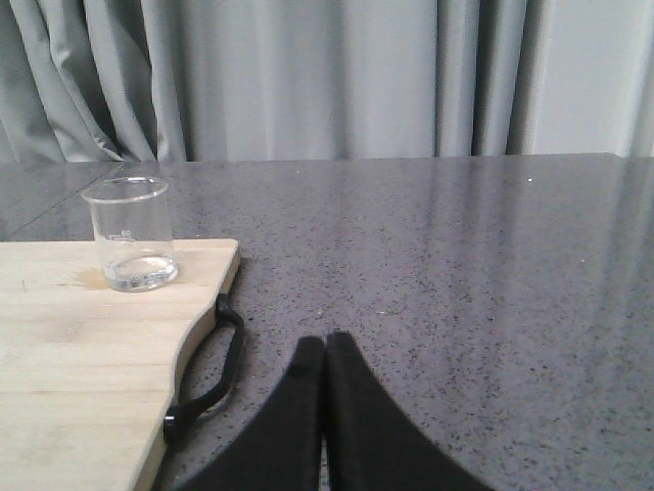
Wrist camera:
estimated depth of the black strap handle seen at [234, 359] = 0.258 metres
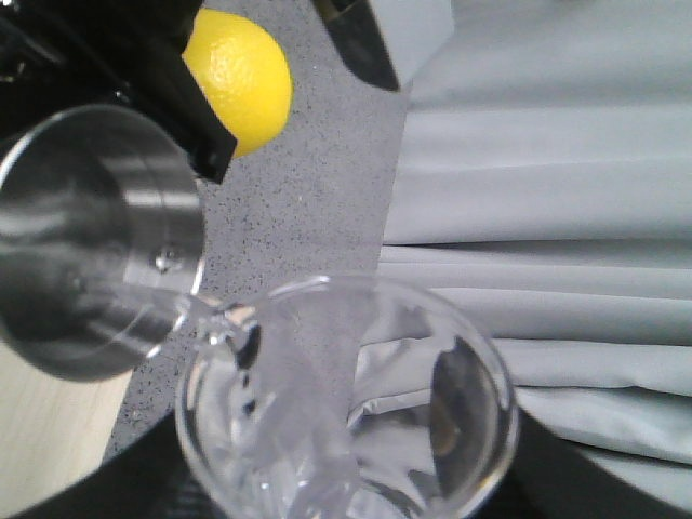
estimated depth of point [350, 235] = 0.525 metres
